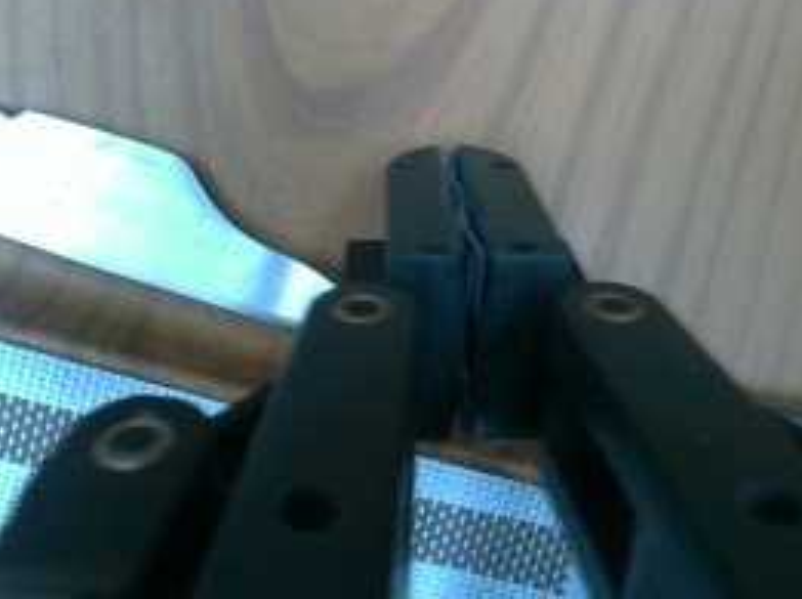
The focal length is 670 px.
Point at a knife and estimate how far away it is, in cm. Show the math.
Position in the image: (41, 179)
Endpoints: (19, 242), (59, 122)
Span in pixels = sqrt((59 - 19)^2 + (242 - 122)^2) = 126 px
True span ≈ 2.0 cm
Depth = focal length * true span / span in pixels = 670 * 2.0 / 126 = 10.6 cm
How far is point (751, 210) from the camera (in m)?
0.113
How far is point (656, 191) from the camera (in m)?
0.113
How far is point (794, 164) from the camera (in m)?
0.113
